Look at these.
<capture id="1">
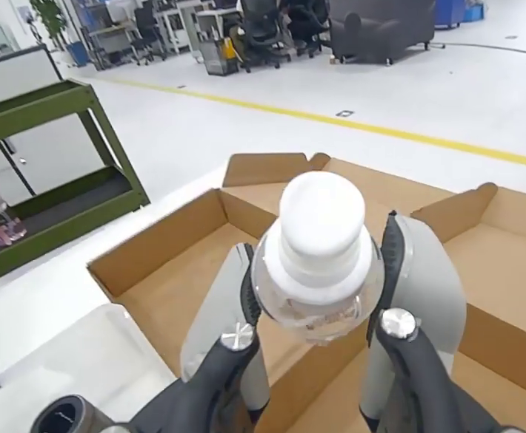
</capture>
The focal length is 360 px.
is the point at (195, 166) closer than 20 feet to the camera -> Yes.
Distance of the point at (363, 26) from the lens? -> 10.3 feet.
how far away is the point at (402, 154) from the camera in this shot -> 5.9 feet.
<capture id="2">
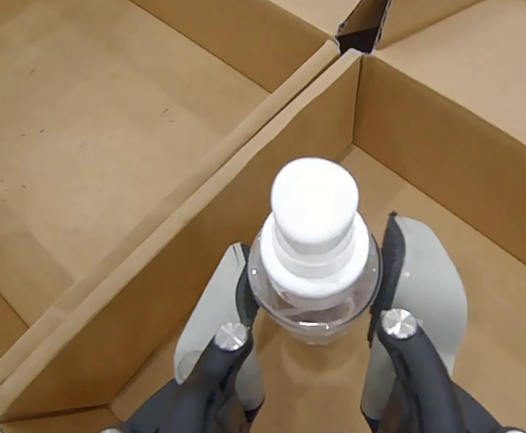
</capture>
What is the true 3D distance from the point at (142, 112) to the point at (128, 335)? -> 0.5 feet.
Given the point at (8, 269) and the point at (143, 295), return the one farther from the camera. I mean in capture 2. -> The point at (8, 269).
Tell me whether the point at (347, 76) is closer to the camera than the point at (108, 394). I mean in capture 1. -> No.
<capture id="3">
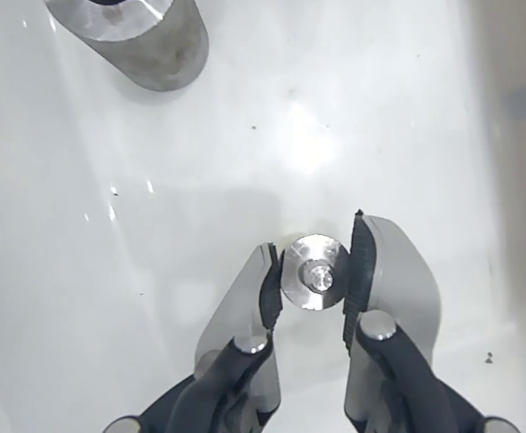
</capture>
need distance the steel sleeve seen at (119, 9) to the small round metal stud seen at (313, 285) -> 0.3 feet.
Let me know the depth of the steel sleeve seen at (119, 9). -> 0.4 feet.
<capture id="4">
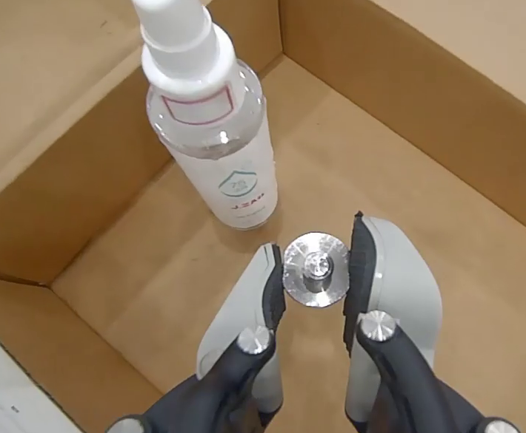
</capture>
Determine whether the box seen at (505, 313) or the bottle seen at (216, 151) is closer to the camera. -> The bottle.
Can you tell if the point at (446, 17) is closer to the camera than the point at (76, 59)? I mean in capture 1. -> Yes.
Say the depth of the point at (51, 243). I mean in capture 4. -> 0.6 feet.
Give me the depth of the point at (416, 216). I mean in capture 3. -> 0.5 feet.
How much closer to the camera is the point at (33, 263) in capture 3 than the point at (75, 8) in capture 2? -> 0.5 feet.
